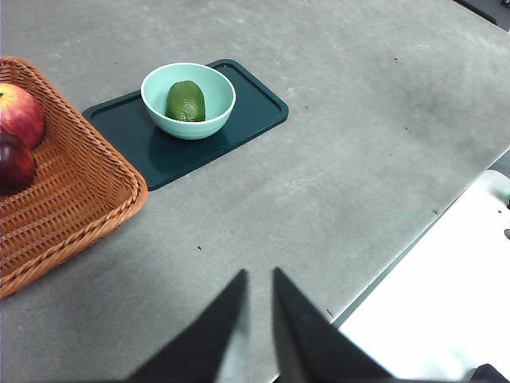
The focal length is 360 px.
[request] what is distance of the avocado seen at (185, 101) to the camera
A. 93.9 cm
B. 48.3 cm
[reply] B.
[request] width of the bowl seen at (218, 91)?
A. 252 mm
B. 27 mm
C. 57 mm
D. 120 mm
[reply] D.
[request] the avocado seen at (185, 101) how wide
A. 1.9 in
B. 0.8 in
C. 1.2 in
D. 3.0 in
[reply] A.
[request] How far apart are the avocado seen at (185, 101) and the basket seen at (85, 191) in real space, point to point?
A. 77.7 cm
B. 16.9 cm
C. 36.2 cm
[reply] B.
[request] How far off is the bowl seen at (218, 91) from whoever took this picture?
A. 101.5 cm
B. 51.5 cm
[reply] B.
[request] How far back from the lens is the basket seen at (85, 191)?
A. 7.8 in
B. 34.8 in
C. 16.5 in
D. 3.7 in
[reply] C.
